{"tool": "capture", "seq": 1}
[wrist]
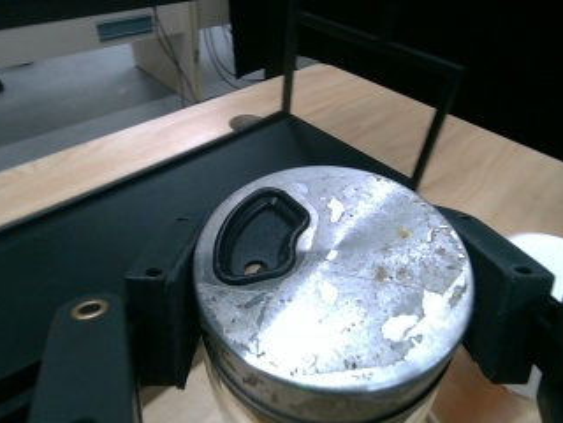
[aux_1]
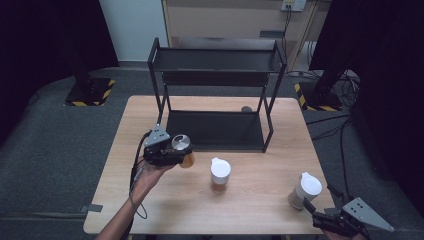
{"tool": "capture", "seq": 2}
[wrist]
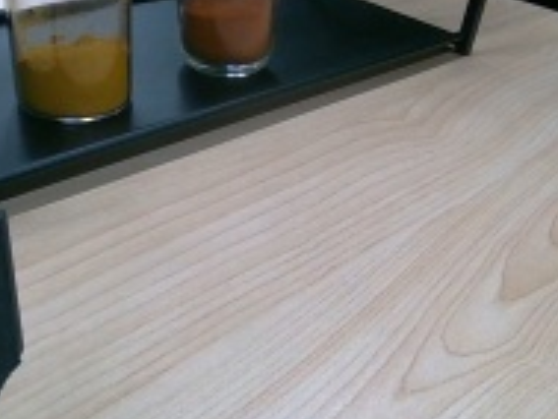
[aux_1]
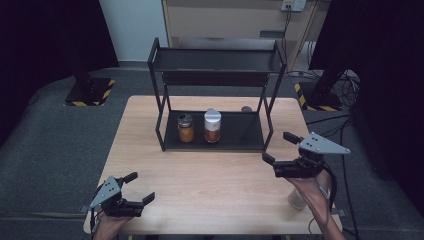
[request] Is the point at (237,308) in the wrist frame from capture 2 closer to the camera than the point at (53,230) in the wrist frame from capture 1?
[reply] yep
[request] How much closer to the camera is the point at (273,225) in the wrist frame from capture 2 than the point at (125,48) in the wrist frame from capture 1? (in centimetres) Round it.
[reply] 210 cm
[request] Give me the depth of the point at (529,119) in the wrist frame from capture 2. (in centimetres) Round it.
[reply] 47 cm
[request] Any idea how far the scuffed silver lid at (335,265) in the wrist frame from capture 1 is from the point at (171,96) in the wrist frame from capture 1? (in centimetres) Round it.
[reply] 208 cm
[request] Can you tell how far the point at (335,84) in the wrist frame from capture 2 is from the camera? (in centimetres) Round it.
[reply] 47 cm
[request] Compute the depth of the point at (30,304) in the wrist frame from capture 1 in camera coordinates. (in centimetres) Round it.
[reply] 31 cm
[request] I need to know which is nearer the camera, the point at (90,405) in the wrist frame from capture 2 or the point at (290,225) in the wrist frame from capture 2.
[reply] the point at (90,405) in the wrist frame from capture 2
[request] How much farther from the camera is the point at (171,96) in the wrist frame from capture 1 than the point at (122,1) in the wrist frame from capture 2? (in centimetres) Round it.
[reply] 164 cm
